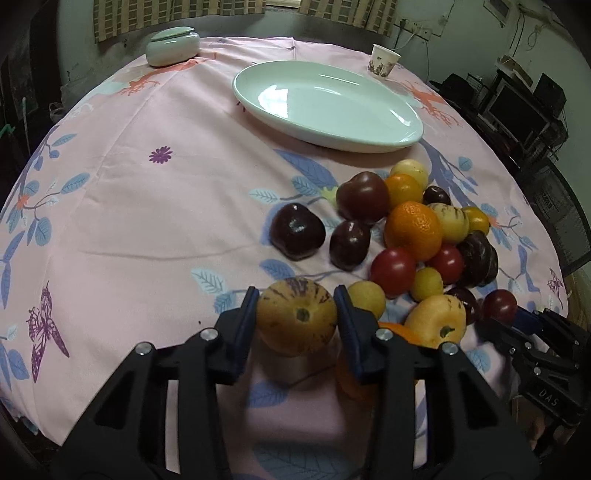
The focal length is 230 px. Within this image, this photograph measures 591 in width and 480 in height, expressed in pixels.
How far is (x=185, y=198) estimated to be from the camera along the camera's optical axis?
16.2 cm

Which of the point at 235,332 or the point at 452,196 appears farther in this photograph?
the point at 452,196

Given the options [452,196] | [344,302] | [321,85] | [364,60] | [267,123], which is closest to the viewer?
[344,302]

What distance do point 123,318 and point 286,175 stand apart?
0.165 m

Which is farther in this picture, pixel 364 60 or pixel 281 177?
pixel 364 60

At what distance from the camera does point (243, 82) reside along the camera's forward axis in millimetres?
241

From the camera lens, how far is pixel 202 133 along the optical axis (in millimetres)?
210

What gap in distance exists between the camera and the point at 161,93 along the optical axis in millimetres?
257

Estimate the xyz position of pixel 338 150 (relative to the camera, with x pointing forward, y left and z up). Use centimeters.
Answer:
(21.7, -4.4, 8.5)

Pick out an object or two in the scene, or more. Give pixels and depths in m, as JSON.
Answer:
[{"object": "striped yellow melon", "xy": [297, 317], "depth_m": 0.093}, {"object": "green platter", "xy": [328, 103], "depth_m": 0.277}]

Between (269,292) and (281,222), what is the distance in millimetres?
50

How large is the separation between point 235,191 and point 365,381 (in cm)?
15.5

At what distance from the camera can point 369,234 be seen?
142mm

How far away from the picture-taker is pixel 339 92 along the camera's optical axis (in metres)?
0.308

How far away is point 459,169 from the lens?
0.261 m

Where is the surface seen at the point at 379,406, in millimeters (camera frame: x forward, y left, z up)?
(48, -24, -49)

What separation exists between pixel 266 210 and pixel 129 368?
0.135m

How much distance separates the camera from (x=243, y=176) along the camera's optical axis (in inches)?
7.16
